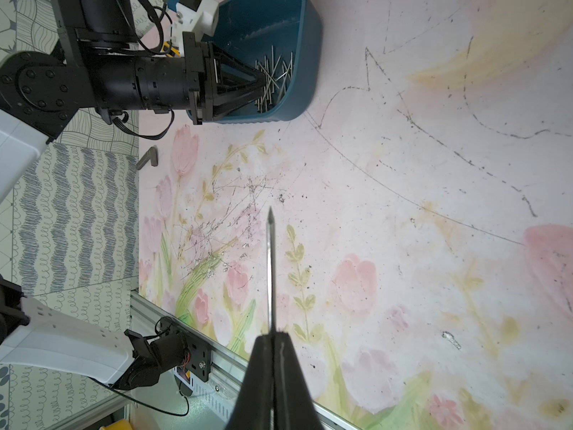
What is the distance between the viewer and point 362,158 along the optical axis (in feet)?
0.99

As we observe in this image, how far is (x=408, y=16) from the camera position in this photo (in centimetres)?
26.9

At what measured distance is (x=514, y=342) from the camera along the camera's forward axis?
0.23 meters

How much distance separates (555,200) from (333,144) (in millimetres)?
207

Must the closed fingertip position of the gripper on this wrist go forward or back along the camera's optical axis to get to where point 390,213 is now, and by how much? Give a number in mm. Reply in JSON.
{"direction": "forward", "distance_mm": 189}

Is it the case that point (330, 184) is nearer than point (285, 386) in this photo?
No

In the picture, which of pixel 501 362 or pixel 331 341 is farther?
pixel 331 341

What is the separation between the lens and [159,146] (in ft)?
1.99

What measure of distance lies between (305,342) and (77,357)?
1.086 feet

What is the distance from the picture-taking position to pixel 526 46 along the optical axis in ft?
0.72

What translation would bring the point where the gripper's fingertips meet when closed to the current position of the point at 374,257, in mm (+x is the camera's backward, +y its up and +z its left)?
(-200, 2, -110)

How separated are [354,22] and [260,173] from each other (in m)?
0.23

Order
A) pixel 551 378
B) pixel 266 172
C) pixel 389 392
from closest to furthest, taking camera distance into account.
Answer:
pixel 551 378 → pixel 389 392 → pixel 266 172

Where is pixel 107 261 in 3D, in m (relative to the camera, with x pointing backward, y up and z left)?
(-0.668, -0.126, 0.524)

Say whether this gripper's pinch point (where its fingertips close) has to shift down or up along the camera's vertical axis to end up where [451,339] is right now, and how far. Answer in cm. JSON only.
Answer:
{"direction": "down", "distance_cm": 6.7}

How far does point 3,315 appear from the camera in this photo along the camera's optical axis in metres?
0.25

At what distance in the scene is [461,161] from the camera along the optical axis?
247mm

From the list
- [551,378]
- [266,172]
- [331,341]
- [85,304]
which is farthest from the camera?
[85,304]

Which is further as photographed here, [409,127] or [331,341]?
[331,341]

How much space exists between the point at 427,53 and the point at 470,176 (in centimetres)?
12.7

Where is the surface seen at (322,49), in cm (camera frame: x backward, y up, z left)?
(-32.8, 21.0, -4.7)

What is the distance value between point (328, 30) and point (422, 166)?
0.21 m

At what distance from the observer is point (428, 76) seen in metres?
0.26

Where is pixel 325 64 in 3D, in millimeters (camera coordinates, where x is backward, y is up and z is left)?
(-327, 190, -52)

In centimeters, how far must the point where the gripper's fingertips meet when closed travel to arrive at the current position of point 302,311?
27.6

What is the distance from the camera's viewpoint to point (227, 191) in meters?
0.45

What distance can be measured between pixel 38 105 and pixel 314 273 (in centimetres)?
35.1
